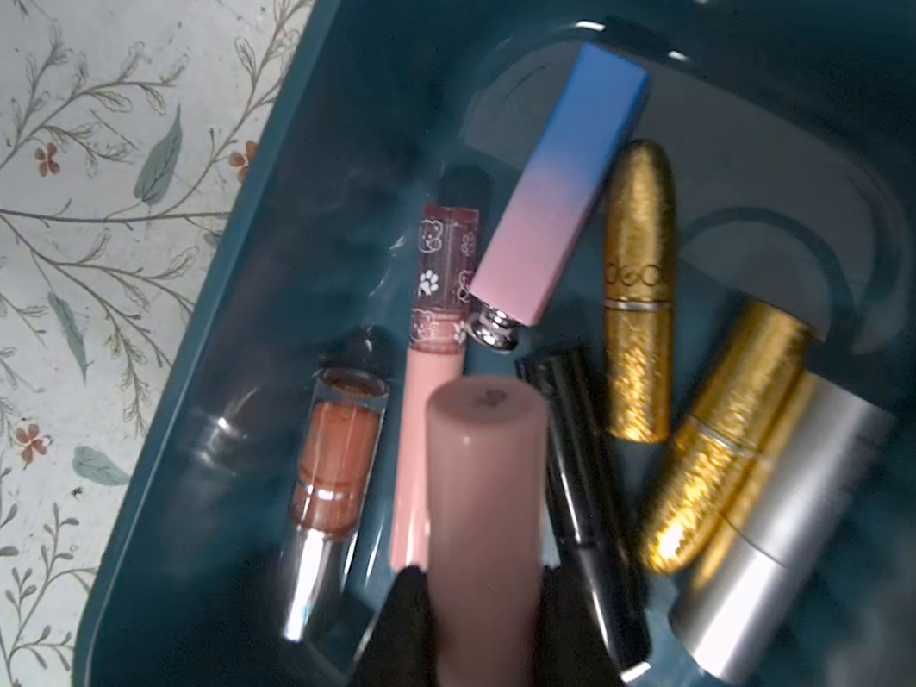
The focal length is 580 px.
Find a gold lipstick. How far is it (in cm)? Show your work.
Position in the image: (641, 265)
Endpoints: (604, 291), (673, 291)
Apparent size = 673 - 604 = 69 px
True size: about 1.8 cm
Distance from the camera = focal length * true size / apparent size = 580 * 1.8 / 69 = 15.1 cm
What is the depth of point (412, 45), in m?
0.140
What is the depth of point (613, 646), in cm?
15.4
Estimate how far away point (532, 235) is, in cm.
15.5
